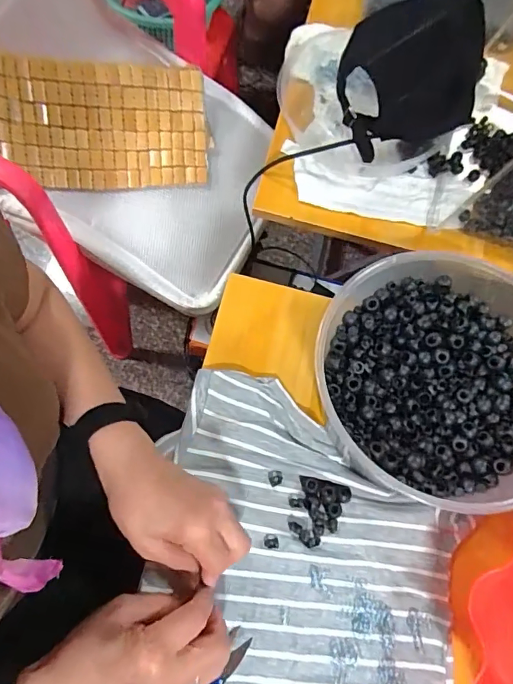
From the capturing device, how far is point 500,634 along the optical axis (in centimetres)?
39.4

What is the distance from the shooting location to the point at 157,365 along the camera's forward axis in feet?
3.349

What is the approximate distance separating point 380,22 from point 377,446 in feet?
1.485

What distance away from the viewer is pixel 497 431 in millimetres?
402

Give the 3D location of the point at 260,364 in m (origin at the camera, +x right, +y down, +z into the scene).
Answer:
(0.003, 0.024, 0.477)

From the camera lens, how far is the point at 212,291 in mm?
747

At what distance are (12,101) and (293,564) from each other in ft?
2.497

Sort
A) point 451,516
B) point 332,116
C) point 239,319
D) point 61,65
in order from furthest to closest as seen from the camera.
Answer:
point 61,65, point 332,116, point 239,319, point 451,516

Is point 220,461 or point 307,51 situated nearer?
point 220,461

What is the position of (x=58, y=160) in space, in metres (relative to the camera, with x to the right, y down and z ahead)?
(-0.313, -0.284, 0.761)

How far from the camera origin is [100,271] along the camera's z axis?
78.9 centimetres

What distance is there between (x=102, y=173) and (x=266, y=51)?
77.9cm

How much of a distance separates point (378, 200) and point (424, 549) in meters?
0.435

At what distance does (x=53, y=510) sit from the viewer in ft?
1.458

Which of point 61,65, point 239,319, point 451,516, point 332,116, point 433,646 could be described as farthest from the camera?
point 61,65

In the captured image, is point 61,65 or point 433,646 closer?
point 433,646

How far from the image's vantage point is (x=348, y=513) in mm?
421

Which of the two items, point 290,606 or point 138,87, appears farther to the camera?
point 138,87

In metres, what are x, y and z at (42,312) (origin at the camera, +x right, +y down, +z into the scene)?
(-0.191, -0.025, 0.417)

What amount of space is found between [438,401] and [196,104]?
637mm

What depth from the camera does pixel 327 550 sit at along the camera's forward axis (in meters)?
0.407

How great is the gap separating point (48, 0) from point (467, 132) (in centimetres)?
68.0

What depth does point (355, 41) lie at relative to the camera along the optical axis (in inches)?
21.03
